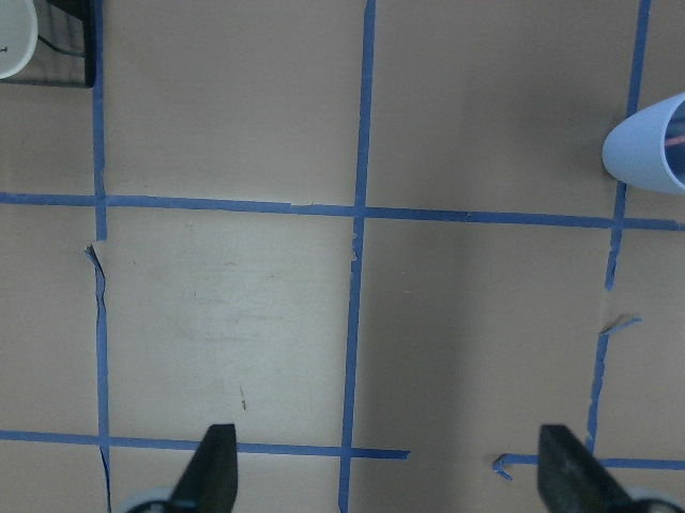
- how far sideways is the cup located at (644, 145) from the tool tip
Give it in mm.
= right: 210
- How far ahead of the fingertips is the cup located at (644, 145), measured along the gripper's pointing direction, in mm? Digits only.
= 227
